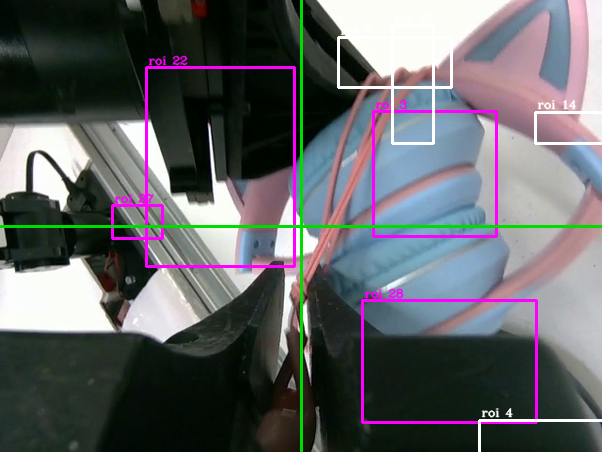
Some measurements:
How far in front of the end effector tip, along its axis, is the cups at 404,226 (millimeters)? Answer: Approximately 5 mm
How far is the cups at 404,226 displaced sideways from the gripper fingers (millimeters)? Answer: Right by 41 mm
